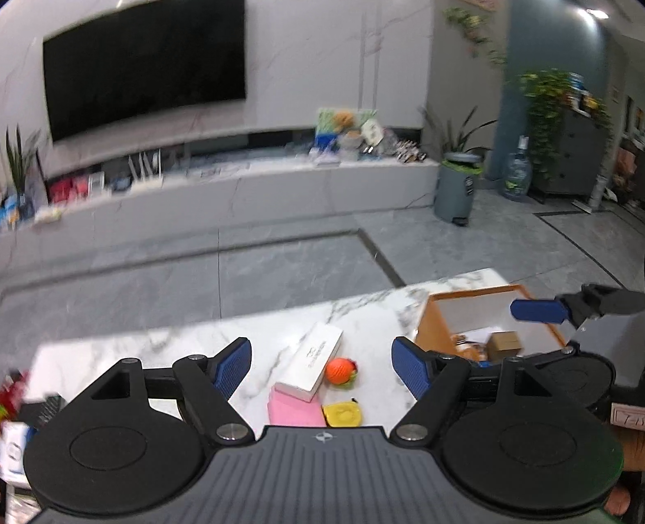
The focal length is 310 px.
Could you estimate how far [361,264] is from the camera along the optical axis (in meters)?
1.381

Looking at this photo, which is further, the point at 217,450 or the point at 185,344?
the point at 185,344

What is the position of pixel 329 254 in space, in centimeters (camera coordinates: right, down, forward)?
(3.4, -3.7, 144.3)

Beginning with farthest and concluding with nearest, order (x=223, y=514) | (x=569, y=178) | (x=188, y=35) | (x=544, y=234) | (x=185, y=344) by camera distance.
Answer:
1. (x=569, y=178)
2. (x=544, y=234)
3. (x=188, y=35)
4. (x=185, y=344)
5. (x=223, y=514)

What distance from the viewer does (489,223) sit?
181.1 centimetres

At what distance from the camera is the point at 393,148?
5.905 feet

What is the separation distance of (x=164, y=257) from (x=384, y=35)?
1766 millimetres

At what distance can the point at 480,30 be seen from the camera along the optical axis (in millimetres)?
1480

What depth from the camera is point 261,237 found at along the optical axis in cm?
155.1

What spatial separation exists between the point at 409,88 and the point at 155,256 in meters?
1.799

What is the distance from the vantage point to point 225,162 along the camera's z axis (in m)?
1.668

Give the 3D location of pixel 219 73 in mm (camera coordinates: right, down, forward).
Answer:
(-519, -954, 1272)

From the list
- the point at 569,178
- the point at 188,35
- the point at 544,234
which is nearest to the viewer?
the point at 188,35

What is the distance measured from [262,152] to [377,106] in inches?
30.13

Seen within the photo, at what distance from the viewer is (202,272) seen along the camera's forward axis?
130.4 centimetres

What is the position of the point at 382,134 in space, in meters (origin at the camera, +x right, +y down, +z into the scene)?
(0.370, -0.783, 1.750)

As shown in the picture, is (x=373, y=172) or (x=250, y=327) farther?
(x=373, y=172)

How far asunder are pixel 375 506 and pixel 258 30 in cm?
180.5

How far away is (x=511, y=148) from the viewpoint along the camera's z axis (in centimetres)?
212.1

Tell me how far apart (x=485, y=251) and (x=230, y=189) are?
140.9 centimetres

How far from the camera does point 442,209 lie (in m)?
1.761

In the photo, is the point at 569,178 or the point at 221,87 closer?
the point at 221,87

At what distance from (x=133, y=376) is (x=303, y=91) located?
5.860 ft
